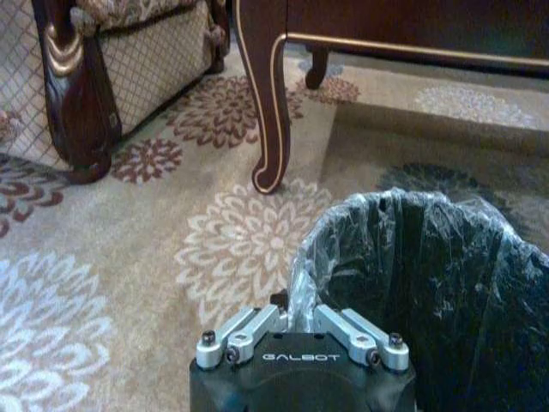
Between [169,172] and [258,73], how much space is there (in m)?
0.385

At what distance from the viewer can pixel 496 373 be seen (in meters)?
0.236

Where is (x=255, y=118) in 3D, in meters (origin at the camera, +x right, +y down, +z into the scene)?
(-0.086, -0.260, 1.082)

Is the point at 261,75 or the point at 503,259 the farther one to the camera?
the point at 261,75

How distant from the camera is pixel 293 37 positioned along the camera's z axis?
60.2 centimetres

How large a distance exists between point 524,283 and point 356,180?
627 mm

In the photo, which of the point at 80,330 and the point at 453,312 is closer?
the point at 453,312

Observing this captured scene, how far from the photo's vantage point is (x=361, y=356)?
0.129 meters

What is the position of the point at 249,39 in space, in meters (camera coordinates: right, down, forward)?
(-0.064, -0.286, 0.634)

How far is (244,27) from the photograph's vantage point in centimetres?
62.5

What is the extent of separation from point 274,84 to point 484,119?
37.99 inches

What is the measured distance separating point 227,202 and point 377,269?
0.556 meters

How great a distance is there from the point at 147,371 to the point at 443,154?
97.0 cm

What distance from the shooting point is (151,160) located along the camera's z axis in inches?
35.61

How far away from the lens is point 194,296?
57.6 cm

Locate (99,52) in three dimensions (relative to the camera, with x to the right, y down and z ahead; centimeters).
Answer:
(-48.0, -31.3, 75.0)

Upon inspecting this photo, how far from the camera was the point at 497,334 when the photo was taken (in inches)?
9.15

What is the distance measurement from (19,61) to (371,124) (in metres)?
1.049

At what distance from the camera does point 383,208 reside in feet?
0.860

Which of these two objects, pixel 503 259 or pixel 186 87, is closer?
pixel 503 259

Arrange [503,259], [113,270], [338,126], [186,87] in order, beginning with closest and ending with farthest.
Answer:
[503,259], [113,270], [338,126], [186,87]

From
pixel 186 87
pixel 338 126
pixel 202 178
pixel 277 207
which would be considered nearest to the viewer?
pixel 277 207

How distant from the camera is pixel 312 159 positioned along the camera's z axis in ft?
2.980
